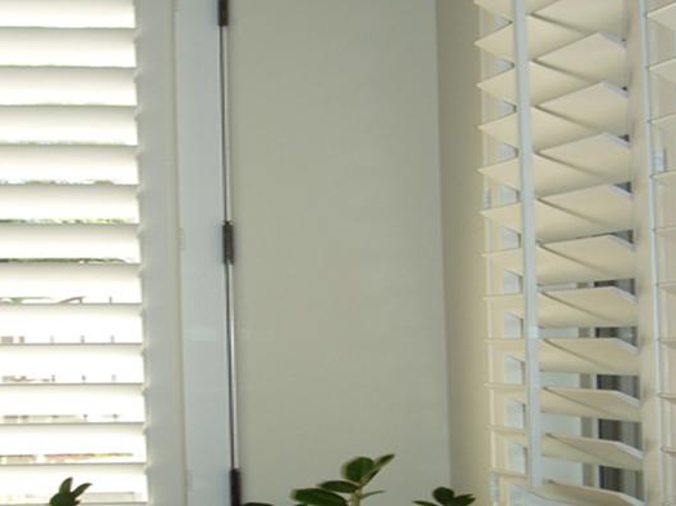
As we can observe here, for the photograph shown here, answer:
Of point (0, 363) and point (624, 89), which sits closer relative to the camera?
point (624, 89)

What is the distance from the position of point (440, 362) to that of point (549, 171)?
34.9 inches

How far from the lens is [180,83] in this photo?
11.8 feet

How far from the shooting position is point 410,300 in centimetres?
366

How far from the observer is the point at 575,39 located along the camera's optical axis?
281 centimetres

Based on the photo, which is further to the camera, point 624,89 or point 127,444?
point 127,444

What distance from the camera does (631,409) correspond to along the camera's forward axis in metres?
2.63

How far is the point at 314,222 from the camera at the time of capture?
11.9 ft

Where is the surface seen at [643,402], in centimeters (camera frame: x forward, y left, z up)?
(256, -51, -25)

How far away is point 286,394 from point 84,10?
100 centimetres

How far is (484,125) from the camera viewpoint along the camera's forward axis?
310cm

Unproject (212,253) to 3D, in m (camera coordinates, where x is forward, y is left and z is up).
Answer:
(3.57, 0.29, 0.00)

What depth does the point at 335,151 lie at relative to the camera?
12.0 ft

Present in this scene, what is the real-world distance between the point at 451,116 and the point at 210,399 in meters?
0.87

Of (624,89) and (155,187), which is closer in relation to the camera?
(624,89)

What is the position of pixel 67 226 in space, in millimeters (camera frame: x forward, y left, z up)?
(3478, 609, 59)

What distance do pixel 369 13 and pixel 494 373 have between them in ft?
3.25

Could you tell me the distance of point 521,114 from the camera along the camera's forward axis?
9.37 ft

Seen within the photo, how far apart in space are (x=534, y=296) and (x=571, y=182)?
0.23m

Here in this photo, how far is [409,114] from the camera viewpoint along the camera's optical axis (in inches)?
146

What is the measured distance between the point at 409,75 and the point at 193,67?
52 cm
